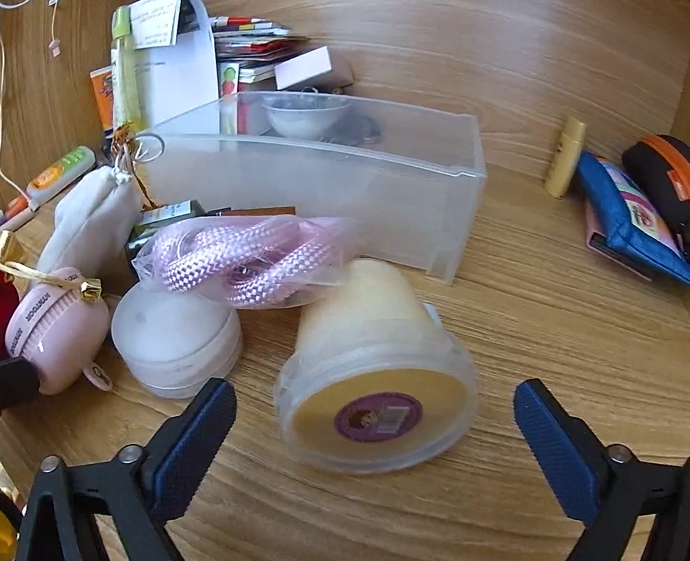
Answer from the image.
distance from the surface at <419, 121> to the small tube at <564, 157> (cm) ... 18.0
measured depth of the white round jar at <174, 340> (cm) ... 12.6
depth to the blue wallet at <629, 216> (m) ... 0.200
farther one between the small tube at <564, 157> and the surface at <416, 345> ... small tube at <564, 157>
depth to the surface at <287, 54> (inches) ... 13.6
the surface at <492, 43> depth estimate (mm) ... 295
